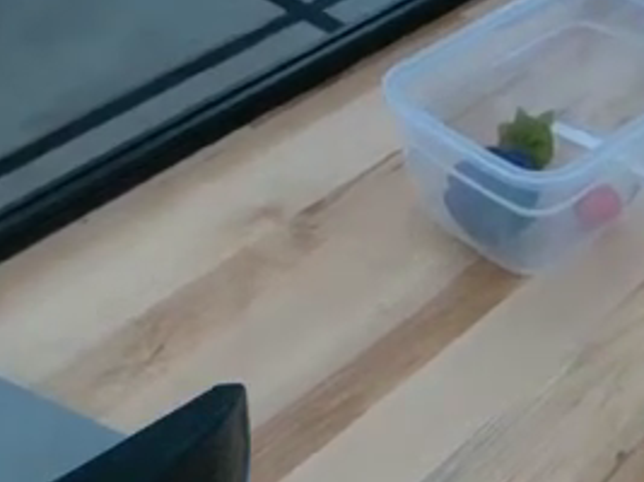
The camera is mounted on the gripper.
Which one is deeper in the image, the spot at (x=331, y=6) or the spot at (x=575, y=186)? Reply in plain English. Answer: Given the spot at (x=575, y=186) and the spot at (x=331, y=6), the farther one from the lens is the spot at (x=331, y=6).
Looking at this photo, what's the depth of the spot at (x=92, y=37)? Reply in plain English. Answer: The photo places the spot at (x=92, y=37) at a depth of 246.4cm.
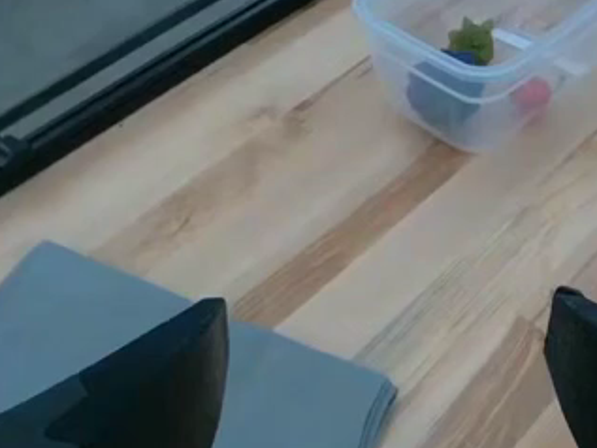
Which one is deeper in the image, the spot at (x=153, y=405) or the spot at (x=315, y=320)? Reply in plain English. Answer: Given the spot at (x=315, y=320) and the spot at (x=153, y=405), the farther one from the lens is the spot at (x=315, y=320).
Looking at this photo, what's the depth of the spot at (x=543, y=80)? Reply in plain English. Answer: The photo places the spot at (x=543, y=80) at a depth of 36.6cm.
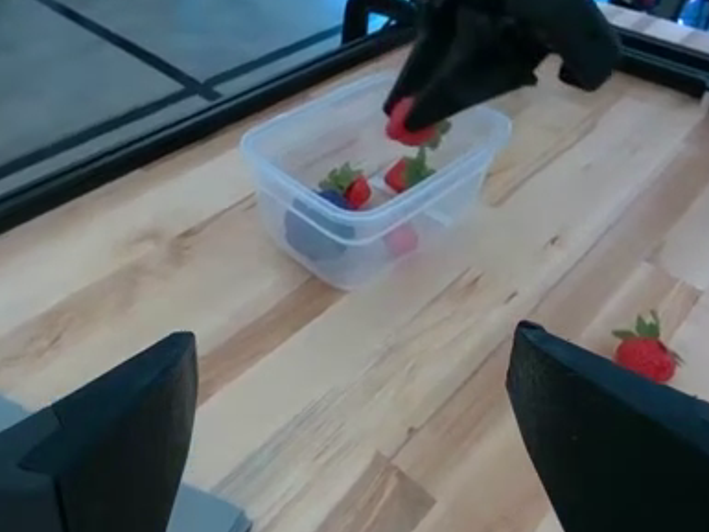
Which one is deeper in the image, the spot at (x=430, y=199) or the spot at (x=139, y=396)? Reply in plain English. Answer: Given the spot at (x=139, y=396) and the spot at (x=430, y=199), the farther one from the lens is the spot at (x=430, y=199).
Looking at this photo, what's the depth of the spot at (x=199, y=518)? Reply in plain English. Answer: The photo places the spot at (x=199, y=518) at a depth of 28.4cm.
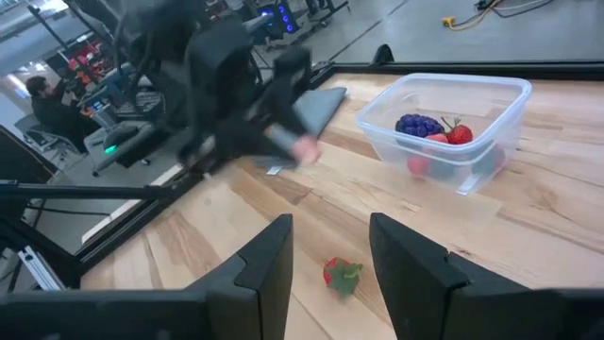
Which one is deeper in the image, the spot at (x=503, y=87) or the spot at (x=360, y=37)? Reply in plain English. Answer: Given the spot at (x=360, y=37) and the spot at (x=503, y=87), the farther one from the lens is the spot at (x=360, y=37).
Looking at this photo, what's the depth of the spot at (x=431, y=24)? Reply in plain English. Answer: The photo places the spot at (x=431, y=24) at a depth of 304.1cm.
